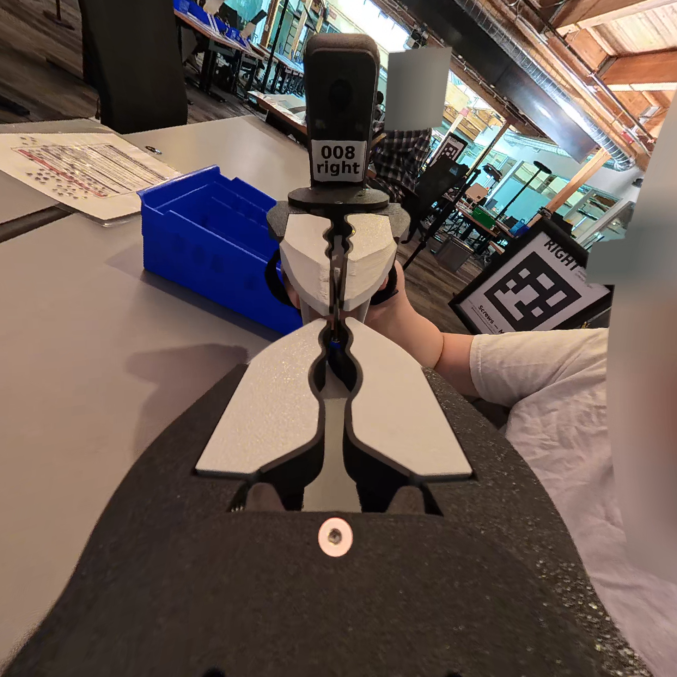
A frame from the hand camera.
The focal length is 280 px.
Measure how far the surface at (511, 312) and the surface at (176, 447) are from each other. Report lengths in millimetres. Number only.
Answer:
837
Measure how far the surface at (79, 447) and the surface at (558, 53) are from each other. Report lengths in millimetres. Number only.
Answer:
6495
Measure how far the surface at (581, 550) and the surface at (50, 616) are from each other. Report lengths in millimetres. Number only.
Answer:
427
